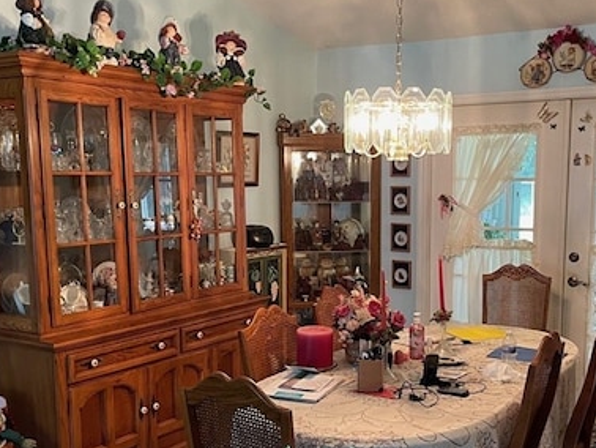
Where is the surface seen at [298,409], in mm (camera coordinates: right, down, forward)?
(2, 606, 2326)

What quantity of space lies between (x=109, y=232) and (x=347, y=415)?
1.60 meters

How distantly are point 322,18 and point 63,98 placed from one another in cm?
206

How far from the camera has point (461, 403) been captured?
91.2 inches

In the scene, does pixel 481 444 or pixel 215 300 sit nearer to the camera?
pixel 481 444

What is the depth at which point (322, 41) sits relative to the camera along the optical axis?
500cm

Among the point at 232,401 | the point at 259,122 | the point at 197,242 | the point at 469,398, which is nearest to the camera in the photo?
the point at 232,401

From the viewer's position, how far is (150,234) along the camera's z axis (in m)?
3.54

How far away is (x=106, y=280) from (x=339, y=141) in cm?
197

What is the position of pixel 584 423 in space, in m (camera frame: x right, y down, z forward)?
(1.13, 0.79, 2.71)

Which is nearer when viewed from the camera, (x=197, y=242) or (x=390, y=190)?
(x=197, y=242)

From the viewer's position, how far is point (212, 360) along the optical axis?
3.70 m

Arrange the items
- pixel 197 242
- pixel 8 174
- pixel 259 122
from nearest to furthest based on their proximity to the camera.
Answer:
pixel 8 174 → pixel 197 242 → pixel 259 122

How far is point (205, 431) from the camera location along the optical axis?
1953mm

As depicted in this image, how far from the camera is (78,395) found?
10.1 ft

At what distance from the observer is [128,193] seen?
3.40 meters

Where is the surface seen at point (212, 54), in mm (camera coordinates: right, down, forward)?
(-493, -985, 4378)

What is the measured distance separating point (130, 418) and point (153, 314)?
1.60 ft

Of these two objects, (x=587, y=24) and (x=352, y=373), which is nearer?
(x=352, y=373)

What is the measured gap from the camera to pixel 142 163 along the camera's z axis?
3.52m

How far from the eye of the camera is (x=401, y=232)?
4821 millimetres

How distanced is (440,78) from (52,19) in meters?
2.32

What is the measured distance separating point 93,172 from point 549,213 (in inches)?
102
